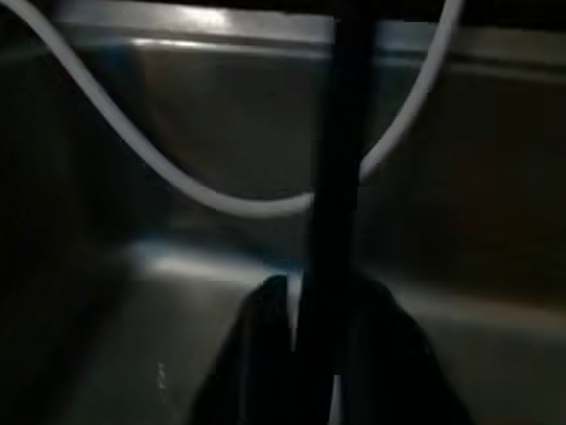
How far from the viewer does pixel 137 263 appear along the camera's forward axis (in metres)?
0.461

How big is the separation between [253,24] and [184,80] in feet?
0.194

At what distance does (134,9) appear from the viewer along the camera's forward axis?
0.391 m

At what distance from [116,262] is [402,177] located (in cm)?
22.6

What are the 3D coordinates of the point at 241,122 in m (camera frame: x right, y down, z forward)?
(-0.029, -0.062, 0.400)

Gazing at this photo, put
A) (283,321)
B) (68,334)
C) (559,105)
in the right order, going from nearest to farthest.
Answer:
(283,321) < (559,105) < (68,334)

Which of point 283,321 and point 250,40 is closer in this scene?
point 283,321

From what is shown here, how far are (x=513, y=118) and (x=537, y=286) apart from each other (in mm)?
129

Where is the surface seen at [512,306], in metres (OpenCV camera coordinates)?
(0.162, 0.066, 0.426)

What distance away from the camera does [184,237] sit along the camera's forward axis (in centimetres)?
45.6

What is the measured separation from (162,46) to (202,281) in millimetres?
181

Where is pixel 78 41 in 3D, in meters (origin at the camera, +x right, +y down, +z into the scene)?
(-0.137, -0.114, 0.386)

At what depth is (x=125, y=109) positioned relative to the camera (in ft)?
1.334

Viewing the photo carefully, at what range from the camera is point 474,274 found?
0.422m

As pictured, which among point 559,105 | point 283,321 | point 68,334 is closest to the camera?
point 283,321

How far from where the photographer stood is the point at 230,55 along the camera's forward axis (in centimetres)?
37.5

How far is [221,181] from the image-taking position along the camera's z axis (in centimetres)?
43.3

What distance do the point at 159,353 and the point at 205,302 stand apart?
0.052 metres

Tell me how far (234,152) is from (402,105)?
12.1 cm

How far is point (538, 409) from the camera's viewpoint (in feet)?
1.271

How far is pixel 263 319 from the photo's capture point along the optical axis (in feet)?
0.281

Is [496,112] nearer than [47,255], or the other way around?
[496,112]
